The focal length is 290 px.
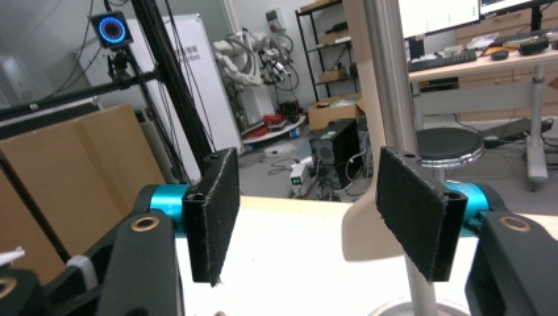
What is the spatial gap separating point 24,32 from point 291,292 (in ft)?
9.746

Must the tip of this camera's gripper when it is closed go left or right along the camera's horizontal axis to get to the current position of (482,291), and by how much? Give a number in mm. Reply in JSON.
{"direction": "right", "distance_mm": 42}

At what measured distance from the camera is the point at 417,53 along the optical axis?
1.664 meters

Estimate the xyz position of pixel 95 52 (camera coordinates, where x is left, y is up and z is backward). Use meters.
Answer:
(1.563, 0.895, -2.412)

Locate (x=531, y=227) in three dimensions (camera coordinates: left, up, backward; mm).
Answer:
(-57, -16, -64)

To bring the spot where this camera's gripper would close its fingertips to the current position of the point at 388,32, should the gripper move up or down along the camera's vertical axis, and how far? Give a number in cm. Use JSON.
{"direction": "up", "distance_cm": 7.4}

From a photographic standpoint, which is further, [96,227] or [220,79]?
[220,79]

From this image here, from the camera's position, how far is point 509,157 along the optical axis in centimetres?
163.7

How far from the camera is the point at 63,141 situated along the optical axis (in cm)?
170.6

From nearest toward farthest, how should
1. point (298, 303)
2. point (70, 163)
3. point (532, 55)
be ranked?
point (298, 303)
point (532, 55)
point (70, 163)

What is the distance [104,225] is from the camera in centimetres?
185.5

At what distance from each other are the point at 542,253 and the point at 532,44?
153.1cm

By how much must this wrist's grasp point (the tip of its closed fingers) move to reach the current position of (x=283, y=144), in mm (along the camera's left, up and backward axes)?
(-36, 143, -2855)

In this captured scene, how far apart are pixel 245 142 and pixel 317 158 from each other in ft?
4.299

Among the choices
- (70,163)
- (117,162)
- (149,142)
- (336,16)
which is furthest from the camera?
(336,16)

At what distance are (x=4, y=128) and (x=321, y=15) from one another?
2839mm

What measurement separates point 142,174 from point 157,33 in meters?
1.074

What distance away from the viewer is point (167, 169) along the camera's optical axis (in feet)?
7.459

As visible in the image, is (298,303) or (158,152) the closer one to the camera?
(298,303)

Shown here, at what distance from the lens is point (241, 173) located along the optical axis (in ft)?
8.449

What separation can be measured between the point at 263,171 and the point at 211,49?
1.191m

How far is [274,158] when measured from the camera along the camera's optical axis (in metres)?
2.653

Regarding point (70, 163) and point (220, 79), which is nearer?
point (70, 163)

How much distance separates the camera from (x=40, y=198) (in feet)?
5.300

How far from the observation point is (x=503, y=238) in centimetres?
6.1

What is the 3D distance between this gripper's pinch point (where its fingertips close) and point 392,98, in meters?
0.087

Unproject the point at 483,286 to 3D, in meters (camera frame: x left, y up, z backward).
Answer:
(-0.051, -0.032, -0.070)
